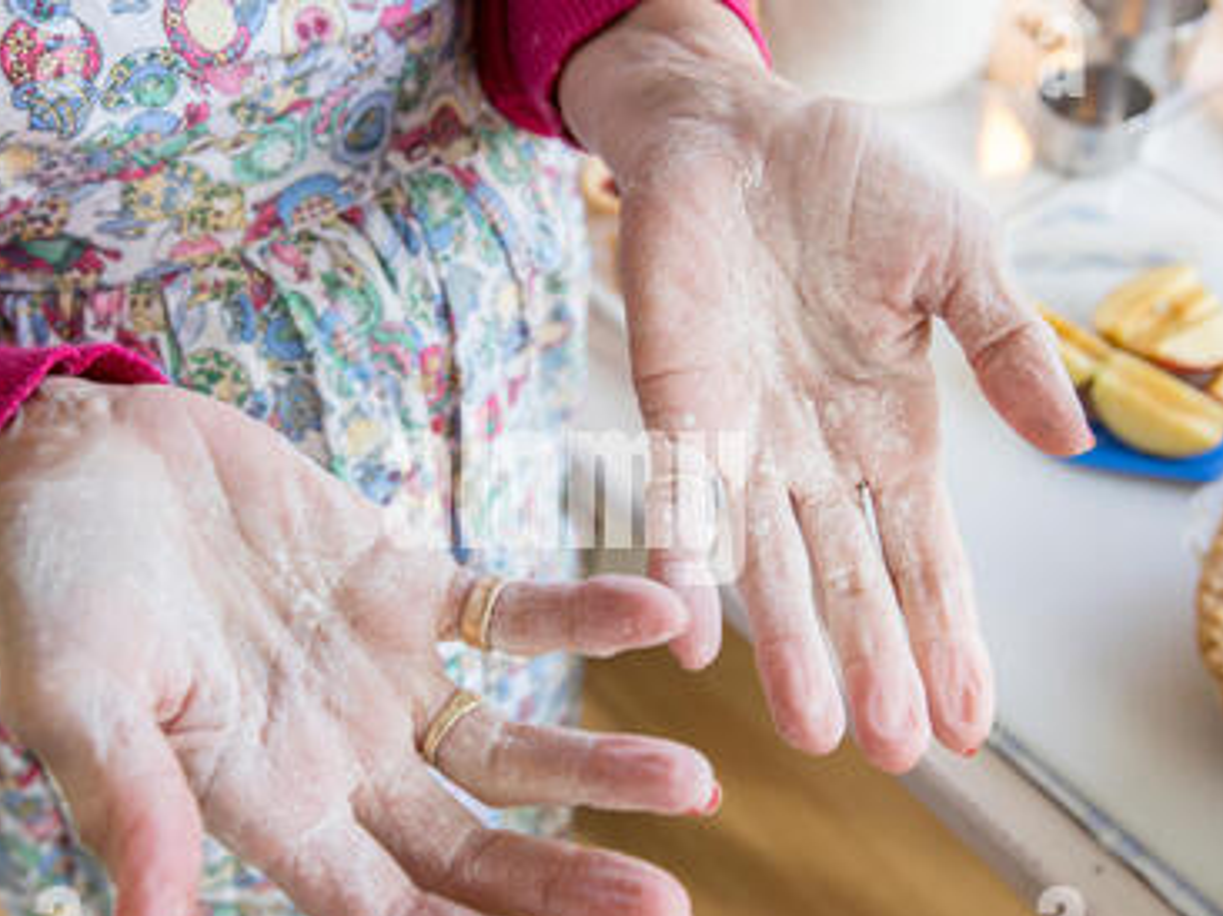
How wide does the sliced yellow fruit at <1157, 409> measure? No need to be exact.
3 cm

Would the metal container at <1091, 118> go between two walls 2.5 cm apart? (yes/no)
no

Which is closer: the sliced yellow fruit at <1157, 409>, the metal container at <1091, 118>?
the sliced yellow fruit

